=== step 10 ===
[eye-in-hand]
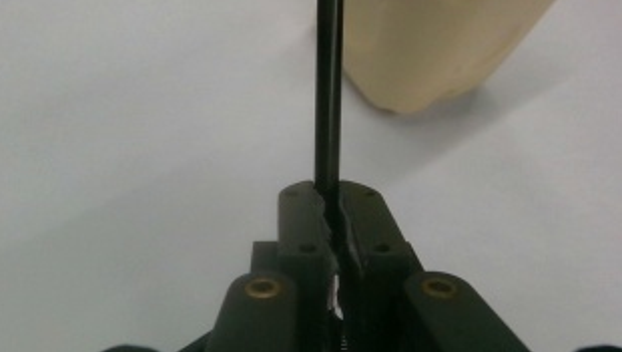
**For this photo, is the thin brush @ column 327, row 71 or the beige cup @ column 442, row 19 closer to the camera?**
the thin brush

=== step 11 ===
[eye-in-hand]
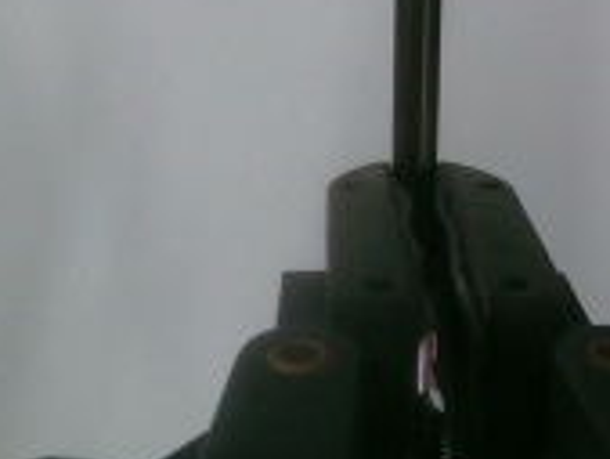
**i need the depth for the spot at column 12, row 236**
18.3 cm

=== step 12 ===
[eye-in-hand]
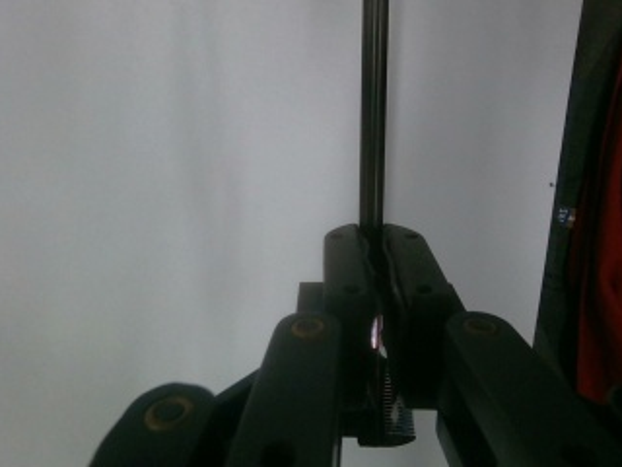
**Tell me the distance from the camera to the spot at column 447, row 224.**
18.6 cm

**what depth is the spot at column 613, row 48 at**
26.3 cm

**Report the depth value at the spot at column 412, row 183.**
18.5 cm

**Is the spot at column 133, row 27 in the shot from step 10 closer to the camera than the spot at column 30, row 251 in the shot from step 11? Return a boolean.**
false

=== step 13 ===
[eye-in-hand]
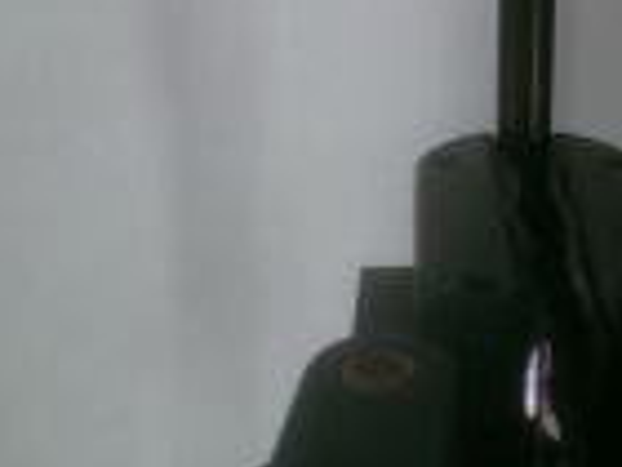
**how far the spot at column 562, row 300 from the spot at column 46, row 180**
10.6 cm

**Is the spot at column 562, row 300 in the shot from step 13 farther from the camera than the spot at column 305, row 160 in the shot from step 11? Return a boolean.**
false

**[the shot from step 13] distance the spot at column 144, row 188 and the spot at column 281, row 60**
3.2 cm

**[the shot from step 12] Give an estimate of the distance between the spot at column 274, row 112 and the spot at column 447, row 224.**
9.0 cm

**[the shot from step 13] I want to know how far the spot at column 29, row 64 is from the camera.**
16.7 cm

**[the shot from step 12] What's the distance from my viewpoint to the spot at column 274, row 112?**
18.1 cm

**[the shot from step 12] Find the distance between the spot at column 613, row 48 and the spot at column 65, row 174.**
32.4 cm

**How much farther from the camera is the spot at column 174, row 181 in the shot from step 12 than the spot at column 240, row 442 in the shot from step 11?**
11.6 cm

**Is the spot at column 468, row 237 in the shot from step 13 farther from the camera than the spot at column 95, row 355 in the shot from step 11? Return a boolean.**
false

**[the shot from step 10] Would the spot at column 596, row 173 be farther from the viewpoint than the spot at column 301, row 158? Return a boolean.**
true

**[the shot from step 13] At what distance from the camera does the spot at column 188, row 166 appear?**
16.8 cm

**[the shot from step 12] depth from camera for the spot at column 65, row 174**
17.5 cm

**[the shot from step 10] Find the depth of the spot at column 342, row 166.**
20.8 cm

